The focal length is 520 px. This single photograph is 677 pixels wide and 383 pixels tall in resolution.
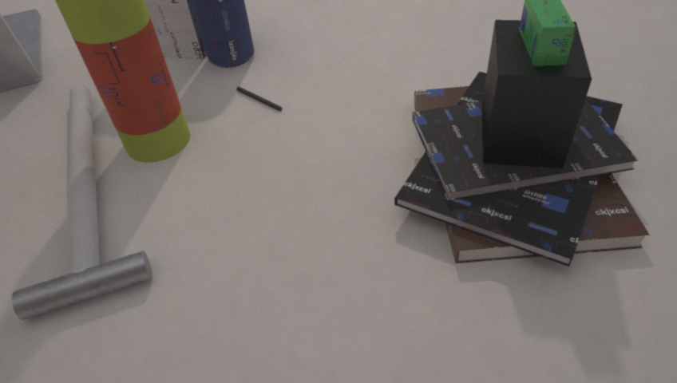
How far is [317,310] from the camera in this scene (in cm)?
44.3

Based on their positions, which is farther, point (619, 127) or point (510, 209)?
point (619, 127)

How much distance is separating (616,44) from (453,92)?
0.267 meters

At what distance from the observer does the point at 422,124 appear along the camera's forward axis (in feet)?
1.780

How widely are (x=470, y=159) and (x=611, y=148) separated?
5.27 inches

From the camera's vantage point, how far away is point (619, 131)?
0.578 meters

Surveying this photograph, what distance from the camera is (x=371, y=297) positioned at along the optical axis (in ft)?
1.472

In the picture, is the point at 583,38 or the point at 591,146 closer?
the point at 591,146

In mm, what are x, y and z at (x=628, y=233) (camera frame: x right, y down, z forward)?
(253, 37, 454)

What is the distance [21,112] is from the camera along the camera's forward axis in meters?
0.684

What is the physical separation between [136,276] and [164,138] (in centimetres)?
18.0

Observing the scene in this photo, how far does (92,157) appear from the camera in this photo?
58.3 centimetres

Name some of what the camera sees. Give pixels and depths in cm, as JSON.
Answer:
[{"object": "box", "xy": [547, 32], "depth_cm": 40.7}]

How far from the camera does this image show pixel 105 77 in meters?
0.516

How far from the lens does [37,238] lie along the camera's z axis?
0.523 m

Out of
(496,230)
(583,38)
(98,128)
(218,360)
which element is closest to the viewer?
(218,360)

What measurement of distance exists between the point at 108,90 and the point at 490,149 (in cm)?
38.2

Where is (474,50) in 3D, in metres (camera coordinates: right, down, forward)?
(0.187, -0.194, 0.716)
